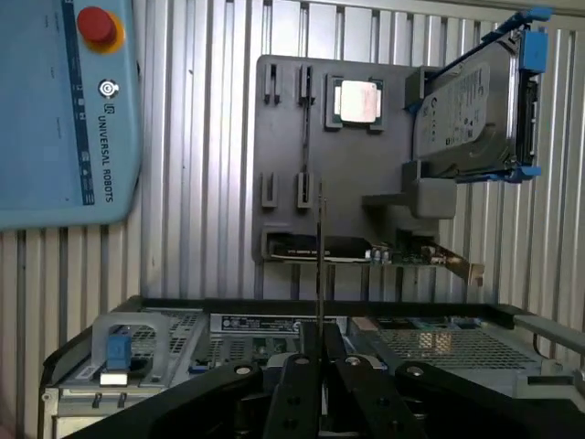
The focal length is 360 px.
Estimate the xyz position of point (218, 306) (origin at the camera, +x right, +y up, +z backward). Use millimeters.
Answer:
(-76, -86, -371)

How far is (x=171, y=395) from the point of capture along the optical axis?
86 millimetres

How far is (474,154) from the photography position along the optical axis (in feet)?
0.942

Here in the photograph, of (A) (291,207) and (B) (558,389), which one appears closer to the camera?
(B) (558,389)

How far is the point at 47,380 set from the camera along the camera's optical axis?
0.676ft

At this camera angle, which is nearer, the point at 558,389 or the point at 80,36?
the point at 558,389

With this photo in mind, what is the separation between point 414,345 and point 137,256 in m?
0.282

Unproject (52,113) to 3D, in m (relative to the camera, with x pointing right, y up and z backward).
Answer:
(-0.221, 0.101, -0.328)

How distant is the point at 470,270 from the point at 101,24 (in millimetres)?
368

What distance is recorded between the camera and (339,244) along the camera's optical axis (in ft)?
1.071

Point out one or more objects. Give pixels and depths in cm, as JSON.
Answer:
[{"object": "processor", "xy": [358, 101], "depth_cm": 37.3}, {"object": "teach pendant", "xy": [55, 120], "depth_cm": 32.9}, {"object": "expansion card", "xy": [411, 255], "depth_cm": 33.5}, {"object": "blue-framed hard drive", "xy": [466, 104], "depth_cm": 29.9}, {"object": "grey holder", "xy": [284, 137], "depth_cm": 37.9}]

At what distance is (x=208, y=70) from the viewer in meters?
0.376

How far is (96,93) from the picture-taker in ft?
1.069

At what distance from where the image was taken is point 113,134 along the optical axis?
13.03 inches

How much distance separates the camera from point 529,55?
24.2 cm

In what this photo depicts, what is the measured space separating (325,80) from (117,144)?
0.713 feet

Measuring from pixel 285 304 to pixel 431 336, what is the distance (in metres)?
0.146

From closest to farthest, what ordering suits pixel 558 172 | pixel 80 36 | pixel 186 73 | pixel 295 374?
1. pixel 295 374
2. pixel 80 36
3. pixel 186 73
4. pixel 558 172
